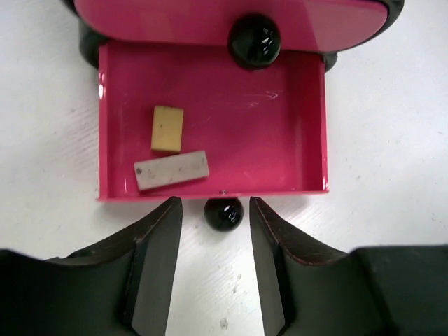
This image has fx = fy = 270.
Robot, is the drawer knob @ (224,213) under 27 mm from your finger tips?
No.
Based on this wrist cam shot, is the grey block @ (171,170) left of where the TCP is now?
Yes.
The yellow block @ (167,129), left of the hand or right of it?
left
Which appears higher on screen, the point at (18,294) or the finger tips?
The finger tips.
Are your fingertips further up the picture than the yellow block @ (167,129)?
No.
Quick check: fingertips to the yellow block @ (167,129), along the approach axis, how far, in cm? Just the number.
7.4
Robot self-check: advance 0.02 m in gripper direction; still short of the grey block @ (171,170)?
Yes.
